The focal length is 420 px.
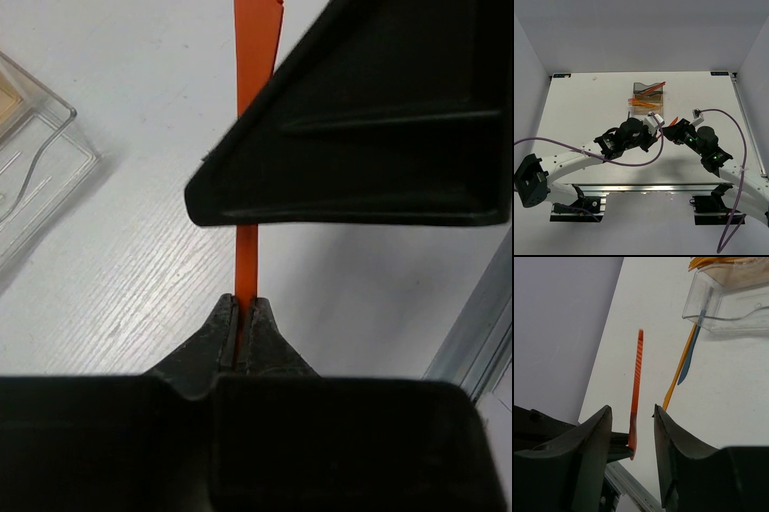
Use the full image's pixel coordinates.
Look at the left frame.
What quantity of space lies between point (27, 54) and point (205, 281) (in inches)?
9.58

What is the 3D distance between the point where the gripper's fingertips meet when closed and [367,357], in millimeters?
193

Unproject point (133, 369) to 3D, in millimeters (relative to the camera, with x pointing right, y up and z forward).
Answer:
(-89, -82, 302)

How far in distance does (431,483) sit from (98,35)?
1.352 feet

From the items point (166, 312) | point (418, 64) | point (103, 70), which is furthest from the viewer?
point (103, 70)

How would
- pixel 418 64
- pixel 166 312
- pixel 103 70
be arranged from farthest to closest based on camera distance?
pixel 103 70
pixel 166 312
pixel 418 64

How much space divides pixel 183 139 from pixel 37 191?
12.0 centimetres

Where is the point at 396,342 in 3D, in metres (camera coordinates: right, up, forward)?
(0.107, -0.066, 0.315)

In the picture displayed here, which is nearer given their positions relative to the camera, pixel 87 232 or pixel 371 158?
pixel 371 158

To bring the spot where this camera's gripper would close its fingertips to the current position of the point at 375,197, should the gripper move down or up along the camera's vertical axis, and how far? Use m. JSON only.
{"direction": "up", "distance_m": 0.032}

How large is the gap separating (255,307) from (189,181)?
0.043 m

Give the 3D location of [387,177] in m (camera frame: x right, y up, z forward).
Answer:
(0.032, 0.019, 0.101)

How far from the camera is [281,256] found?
32.4 centimetres

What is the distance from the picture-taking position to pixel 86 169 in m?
0.331

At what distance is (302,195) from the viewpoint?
10.7 centimetres

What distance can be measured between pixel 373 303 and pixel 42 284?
0.249m

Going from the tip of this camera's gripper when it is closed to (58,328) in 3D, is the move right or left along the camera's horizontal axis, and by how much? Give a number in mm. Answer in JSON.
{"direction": "left", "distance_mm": 141}

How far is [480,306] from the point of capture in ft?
1.062

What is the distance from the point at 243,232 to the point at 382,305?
214 mm

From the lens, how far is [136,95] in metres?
0.347

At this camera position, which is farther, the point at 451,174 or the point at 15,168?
the point at 15,168

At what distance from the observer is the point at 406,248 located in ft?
1.085

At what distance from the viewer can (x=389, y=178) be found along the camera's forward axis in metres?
0.101

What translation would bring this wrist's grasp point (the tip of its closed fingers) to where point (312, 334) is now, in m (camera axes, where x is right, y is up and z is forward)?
(0.046, -0.041, 0.164)

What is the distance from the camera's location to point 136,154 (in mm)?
336

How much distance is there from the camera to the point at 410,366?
31.2 cm

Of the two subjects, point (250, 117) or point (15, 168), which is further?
point (15, 168)
